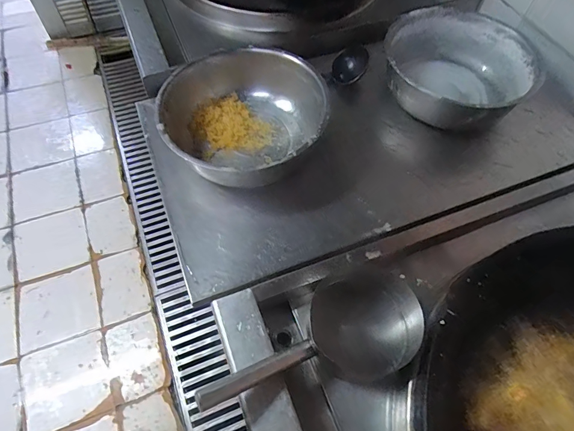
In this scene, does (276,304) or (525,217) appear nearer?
(276,304)

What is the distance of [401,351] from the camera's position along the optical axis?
71.4 cm

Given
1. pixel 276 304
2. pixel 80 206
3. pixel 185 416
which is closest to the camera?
pixel 276 304

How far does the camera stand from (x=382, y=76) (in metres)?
1.057

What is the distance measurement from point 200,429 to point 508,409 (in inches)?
41.75

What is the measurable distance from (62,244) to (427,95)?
61.50 inches

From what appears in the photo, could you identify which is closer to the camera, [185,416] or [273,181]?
[273,181]

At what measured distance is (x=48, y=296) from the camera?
5.127 ft

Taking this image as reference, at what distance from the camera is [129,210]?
1.766 m

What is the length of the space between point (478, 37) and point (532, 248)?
0.700 m

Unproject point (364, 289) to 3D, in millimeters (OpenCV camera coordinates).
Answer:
(158, 151, 789)

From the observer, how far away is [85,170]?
72.93 inches

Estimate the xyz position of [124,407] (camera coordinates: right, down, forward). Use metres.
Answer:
(-0.586, 0.695, 1.394)

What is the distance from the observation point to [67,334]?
1482 mm

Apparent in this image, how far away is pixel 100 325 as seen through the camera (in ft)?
4.949

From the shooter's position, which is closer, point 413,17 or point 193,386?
point 413,17

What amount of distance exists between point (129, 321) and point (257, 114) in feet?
3.314

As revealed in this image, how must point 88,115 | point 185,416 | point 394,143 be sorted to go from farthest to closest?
point 88,115
point 185,416
point 394,143

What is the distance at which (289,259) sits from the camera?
2.703 feet

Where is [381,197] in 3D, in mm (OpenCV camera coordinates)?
(214, -42, 876)

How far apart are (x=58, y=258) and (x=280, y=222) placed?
4.061 ft

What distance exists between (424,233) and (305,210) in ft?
0.865

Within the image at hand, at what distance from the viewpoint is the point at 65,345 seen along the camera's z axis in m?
1.467
